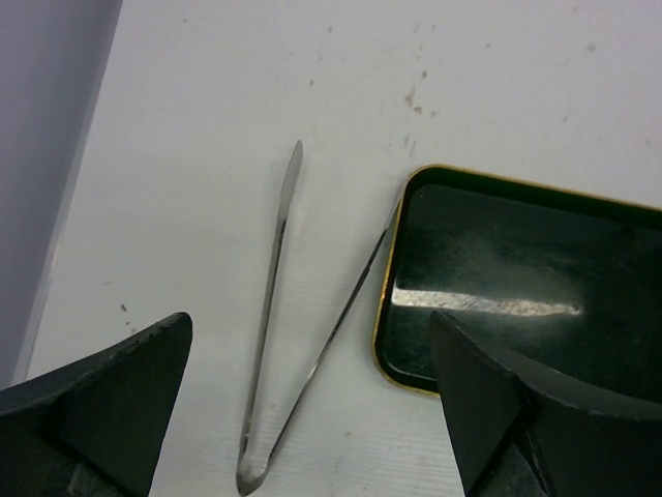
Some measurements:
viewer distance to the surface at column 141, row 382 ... 11 cm
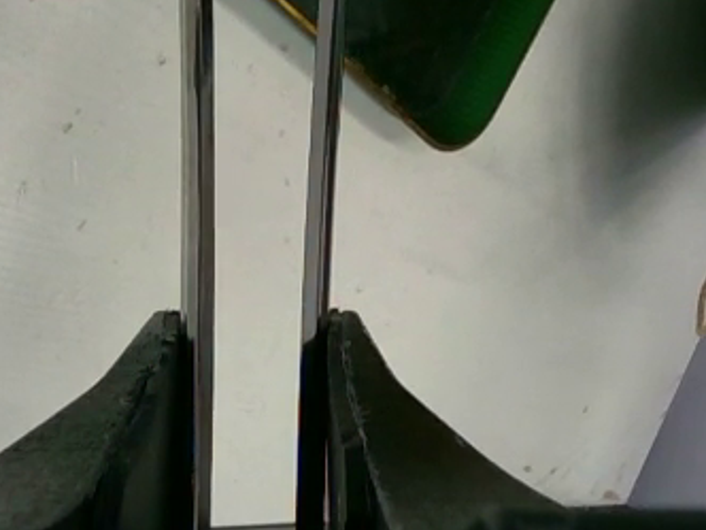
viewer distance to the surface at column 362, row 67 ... 30 cm
